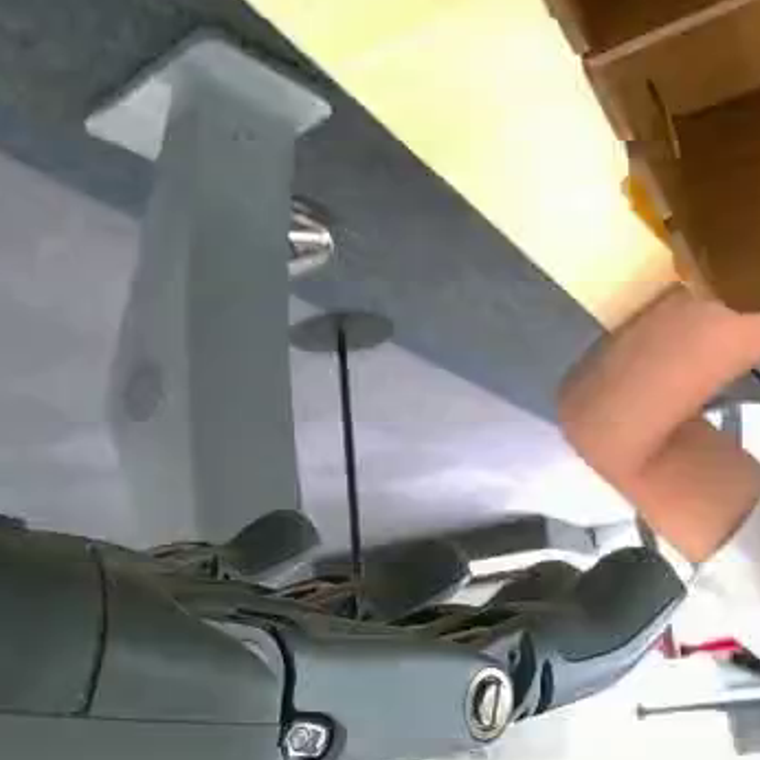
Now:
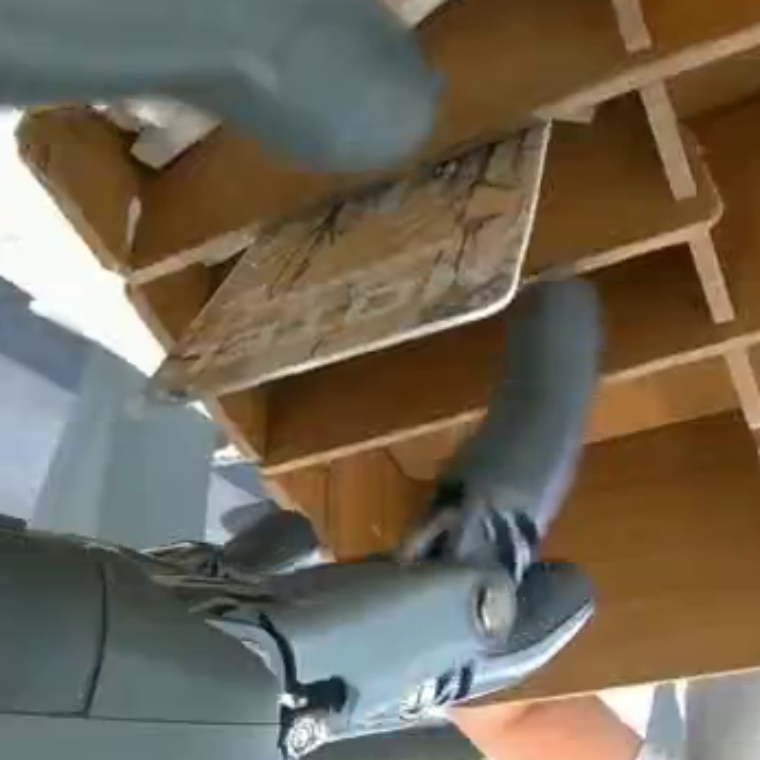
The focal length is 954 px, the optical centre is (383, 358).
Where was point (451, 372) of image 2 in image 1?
out of view
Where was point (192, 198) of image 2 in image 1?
out of view
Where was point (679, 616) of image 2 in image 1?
out of view
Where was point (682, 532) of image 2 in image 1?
out of view
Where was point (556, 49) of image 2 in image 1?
out of view
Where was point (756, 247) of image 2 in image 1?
out of view
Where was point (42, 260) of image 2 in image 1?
out of view
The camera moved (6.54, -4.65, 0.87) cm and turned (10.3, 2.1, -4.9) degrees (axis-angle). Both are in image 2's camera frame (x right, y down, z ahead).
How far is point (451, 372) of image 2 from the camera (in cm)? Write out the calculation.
Match in image 1: out of view, so can't triangulate
Depth ≈ 19.2 cm
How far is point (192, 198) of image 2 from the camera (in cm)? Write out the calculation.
Match in image 1: out of view, so can't triangulate
Depth ≈ 17.8 cm
